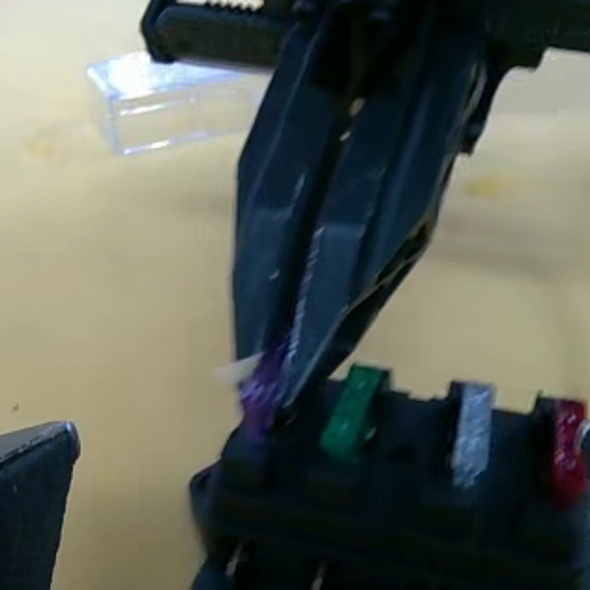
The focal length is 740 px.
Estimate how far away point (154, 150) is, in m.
0.274
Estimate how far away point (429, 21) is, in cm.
12.8
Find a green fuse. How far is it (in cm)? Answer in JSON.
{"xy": [353, 422], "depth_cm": 13.0}
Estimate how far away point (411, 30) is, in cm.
12.9
